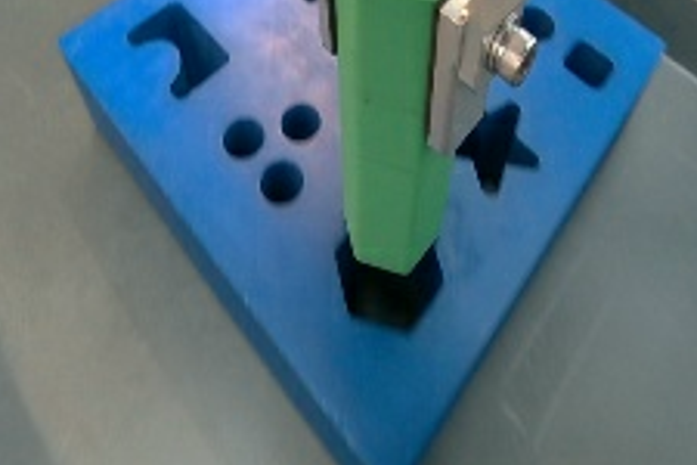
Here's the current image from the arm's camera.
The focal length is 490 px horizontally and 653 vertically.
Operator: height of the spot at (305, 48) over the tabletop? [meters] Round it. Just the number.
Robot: 0.05
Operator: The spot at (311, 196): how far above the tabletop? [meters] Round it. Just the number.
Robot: 0.05
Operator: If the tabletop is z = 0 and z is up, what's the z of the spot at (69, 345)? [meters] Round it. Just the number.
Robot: 0.00
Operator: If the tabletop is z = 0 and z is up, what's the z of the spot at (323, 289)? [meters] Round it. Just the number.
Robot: 0.05
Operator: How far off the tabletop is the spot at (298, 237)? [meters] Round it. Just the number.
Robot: 0.05
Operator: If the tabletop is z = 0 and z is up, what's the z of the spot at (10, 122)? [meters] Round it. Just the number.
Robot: 0.00
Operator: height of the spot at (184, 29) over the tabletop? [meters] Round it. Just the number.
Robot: 0.04
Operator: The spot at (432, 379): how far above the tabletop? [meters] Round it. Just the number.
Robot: 0.05
